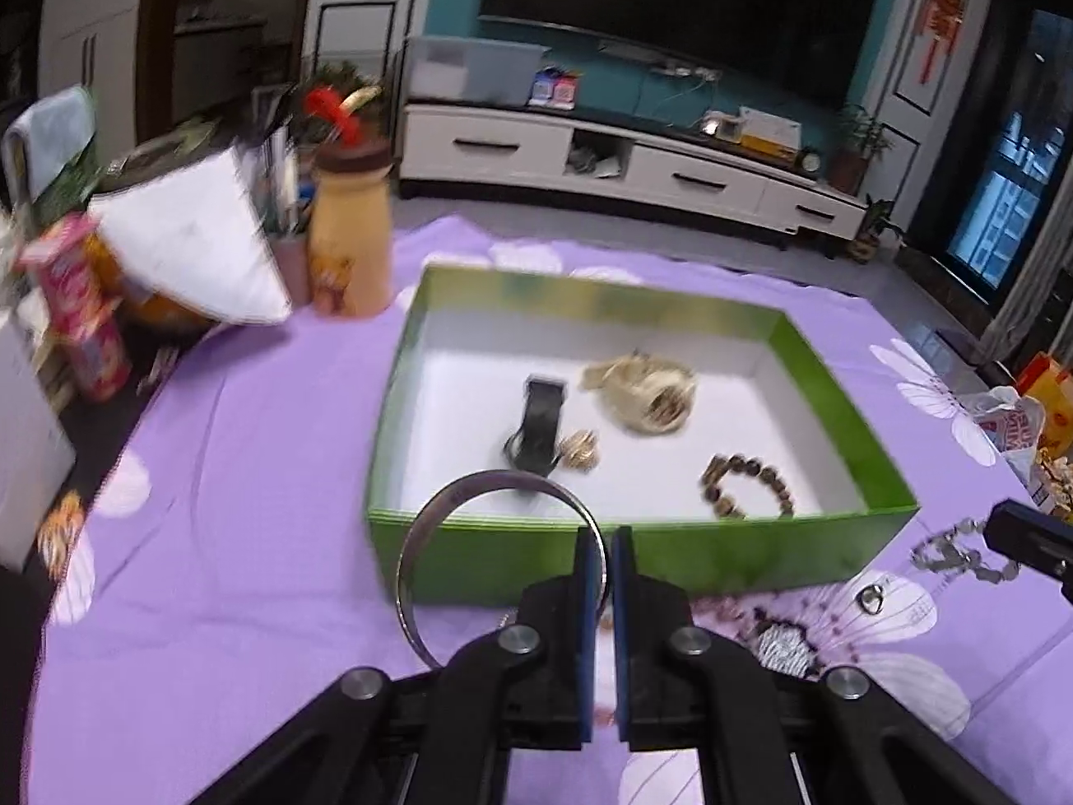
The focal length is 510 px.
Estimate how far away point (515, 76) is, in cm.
148.0
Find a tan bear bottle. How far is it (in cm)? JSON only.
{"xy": [349, 244], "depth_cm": 33.5}
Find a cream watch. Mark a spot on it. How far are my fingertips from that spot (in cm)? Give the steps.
Where the fingertips would meet: pixel (599, 543), depth: about 13.1 cm
Cream watch: pixel (647, 395), depth: about 32.6 cm
Forward = object depth - fingertip depth = 32.6 - 13.1 = 19.5 cm
Right of the fingertips: about 3.1 cm
Down from the fingertips: about -4.5 cm
Straight-line distance = sqrt(forward^2 + right^2 + down^2) = sqrt(19.5^2 + 3.1^2 + (-4.5)^2) = 20.3 cm
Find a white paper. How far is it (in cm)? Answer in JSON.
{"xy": [188, 244], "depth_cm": 28.4}
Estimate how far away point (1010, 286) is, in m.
1.897
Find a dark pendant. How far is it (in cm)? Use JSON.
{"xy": [782, 644], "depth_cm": 24.5}
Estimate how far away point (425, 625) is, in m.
0.212
